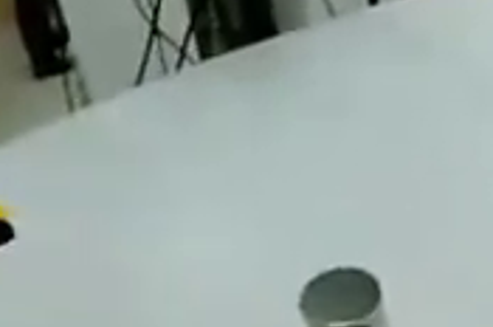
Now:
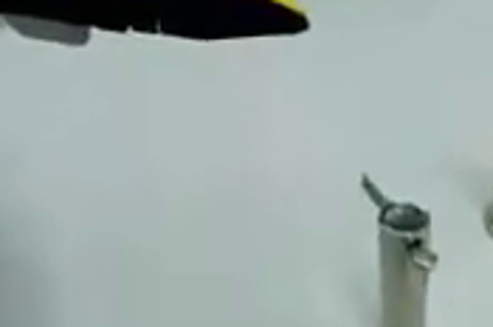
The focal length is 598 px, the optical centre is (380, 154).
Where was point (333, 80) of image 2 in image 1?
[186, 240]
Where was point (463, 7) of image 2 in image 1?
[348, 112]
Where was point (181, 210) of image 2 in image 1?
out of view
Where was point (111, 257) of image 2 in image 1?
out of view
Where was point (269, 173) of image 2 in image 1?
out of view
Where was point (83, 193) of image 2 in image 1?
out of view
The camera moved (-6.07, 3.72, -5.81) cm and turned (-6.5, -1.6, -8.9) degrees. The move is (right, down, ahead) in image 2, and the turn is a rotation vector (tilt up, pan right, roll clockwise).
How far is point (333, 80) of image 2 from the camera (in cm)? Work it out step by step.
In image 1: (186, 240)
Lens distortion: too large to triangulate
Depth ~ 33.2 cm
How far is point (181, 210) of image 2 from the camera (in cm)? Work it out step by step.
In image 1: out of view, so can't triangulate
Depth ~ 24.6 cm
